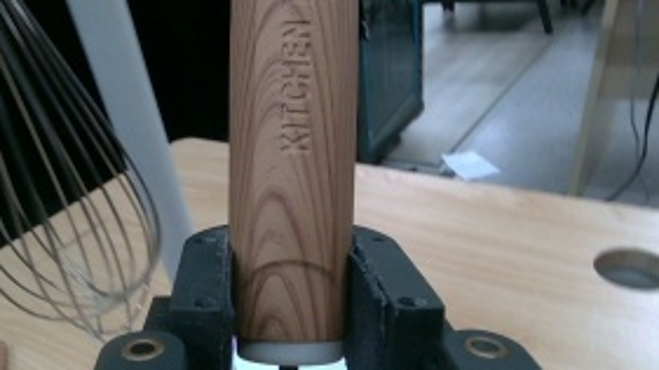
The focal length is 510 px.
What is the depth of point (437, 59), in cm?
265.6
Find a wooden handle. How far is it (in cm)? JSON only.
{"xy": [294, 22], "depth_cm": 8.7}
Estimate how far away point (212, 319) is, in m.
0.076
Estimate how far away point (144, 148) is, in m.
0.205
